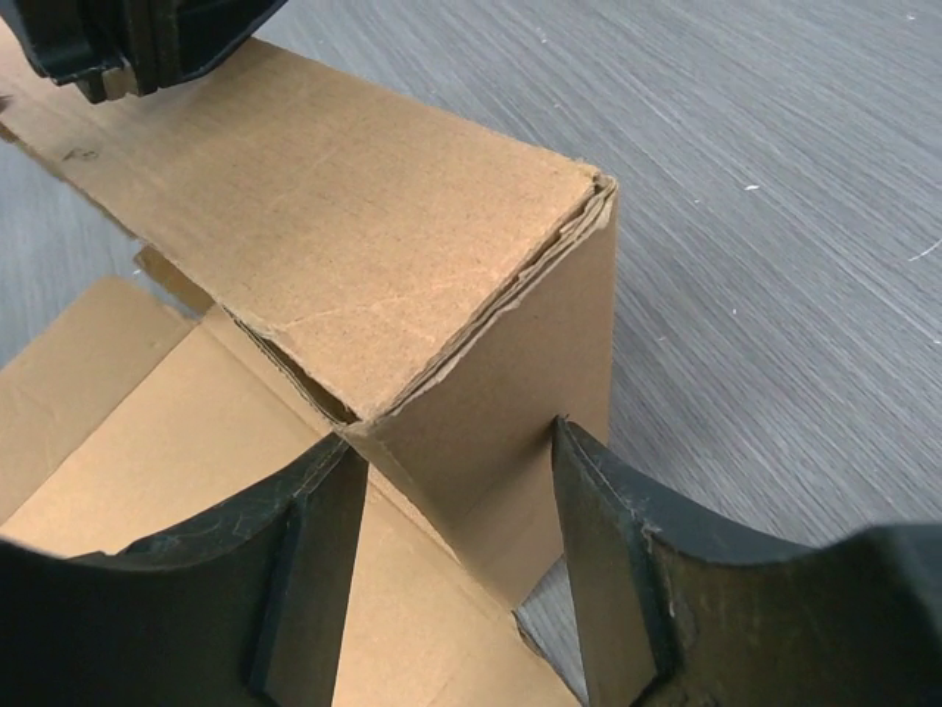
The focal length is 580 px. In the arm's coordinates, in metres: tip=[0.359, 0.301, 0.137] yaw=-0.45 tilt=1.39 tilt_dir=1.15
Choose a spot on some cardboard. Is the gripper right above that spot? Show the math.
Cardboard: at (417, 258)
Spot straight below the gripper: (454, 429)
Error right in the picture ≈ 0.005 m, ignoring height (the point only appears left of the landing spot because of the viewpoint)
Error up in the picture ≈ 0.009 m
Picture right, in the arm's axes = (cos(yaw), sin(yaw)) = (cos(-0.45), sin(-0.45)) = (0.900, -0.435)
Picture up, in the arm's axes = (-sin(yaw), cos(yaw)) = (0.435, 0.900)
Move = error right * picture right + error up * picture up = 0.005 * (0.900, -0.435) + 0.009 * (0.435, 0.900) = (0.008, 0.006) m
New position = tip + move = (0.359, 0.301) + (0.008, 0.006) = (0.367, 0.307) m
Length of the move = sqrt(0.008^2 + 0.006^2) = 0.010 m
Lined up (within 0.02 m)? 0.010 < 0.02, so yes
